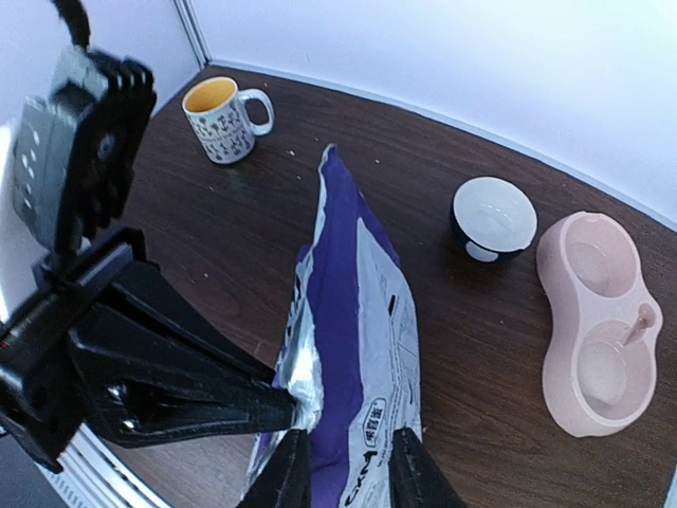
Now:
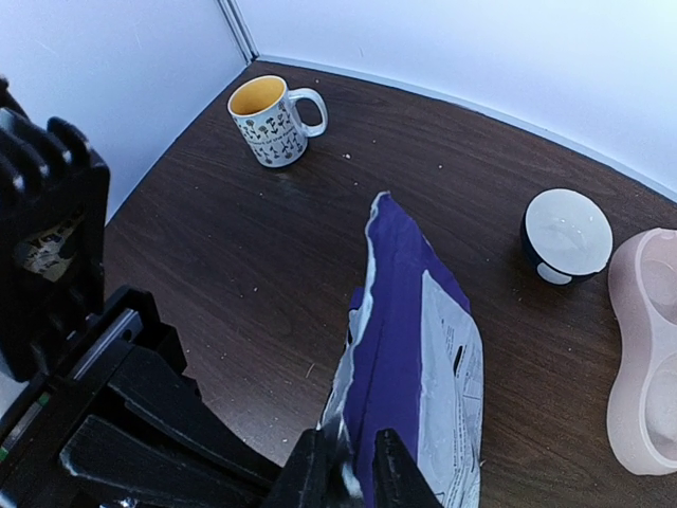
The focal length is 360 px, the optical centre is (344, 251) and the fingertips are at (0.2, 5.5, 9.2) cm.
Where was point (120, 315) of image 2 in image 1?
[114, 246]
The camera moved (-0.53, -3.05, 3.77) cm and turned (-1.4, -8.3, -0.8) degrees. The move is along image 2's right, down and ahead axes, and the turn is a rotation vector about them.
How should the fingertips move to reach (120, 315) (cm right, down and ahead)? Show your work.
In image 1: (114, 246)
Lens distortion: too large to triangulate
Depth: about 11.8 cm
Right of the camera: about -8.6 cm
Down from the camera: about 2.5 cm
Offset = (right, down, depth) - fingertips = (-8.6, 2.5, 11.8) - (0.2, 5.5, 9.2) = (-8.8, -3.0, 2.6) cm
Between the fingers? no
